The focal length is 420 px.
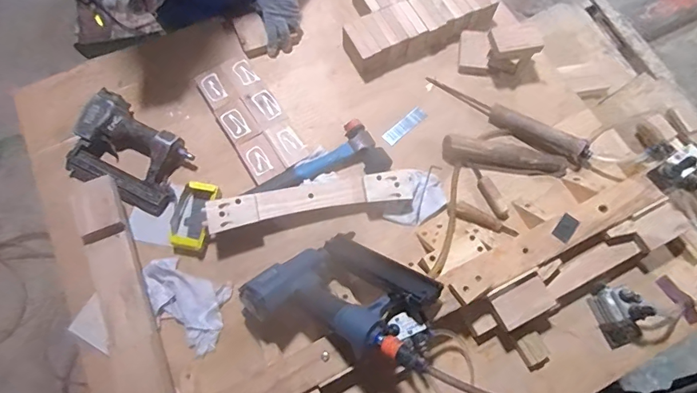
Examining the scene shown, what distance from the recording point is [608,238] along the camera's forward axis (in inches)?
29.25

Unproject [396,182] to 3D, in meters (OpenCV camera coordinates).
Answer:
(0.089, -0.026, 0.781)

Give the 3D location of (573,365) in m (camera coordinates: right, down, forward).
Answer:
(0.384, 0.288, 0.721)

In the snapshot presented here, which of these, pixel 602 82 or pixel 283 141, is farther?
pixel 602 82

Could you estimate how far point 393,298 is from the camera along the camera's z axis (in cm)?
63.0

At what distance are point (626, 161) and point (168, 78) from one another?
945 millimetres

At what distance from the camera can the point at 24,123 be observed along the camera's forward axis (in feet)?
3.02

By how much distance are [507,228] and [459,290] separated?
7.68 inches

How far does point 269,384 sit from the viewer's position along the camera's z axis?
0.64 m

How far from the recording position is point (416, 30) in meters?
0.92

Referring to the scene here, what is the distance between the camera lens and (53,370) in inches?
55.85

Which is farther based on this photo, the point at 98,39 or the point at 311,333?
the point at 98,39

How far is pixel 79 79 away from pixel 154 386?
2.298ft

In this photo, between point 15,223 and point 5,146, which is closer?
point 15,223

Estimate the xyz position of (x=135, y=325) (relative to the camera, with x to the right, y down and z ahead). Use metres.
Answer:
(-0.341, 0.205, 0.676)

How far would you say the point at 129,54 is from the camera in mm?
954

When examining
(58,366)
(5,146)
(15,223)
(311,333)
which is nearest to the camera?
(311,333)

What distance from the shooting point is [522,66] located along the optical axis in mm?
914

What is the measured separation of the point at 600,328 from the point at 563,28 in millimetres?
1333

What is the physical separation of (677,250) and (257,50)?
0.93 m

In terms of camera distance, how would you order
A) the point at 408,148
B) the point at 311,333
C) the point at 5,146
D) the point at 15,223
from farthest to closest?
the point at 5,146
the point at 15,223
the point at 408,148
the point at 311,333

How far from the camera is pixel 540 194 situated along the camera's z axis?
0.83m

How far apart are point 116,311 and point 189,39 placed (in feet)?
1.97
